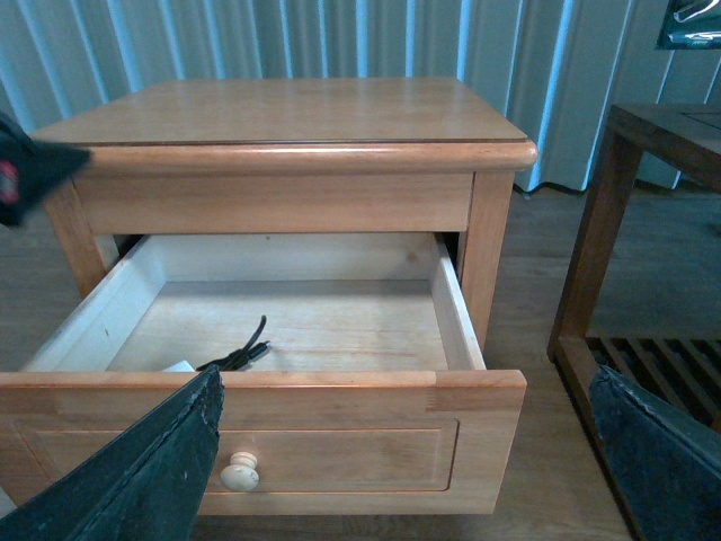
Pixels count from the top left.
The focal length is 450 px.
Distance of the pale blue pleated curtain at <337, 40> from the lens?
139.1 cm
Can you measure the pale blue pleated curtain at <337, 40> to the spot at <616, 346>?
116.8 cm
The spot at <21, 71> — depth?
137.9 cm
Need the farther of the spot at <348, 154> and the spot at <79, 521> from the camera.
the spot at <348, 154>
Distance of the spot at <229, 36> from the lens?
133.4 cm
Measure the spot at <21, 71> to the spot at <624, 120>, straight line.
166.2 cm
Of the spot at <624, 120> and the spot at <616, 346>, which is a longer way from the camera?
the spot at <616, 346>
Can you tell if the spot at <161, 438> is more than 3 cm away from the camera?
yep
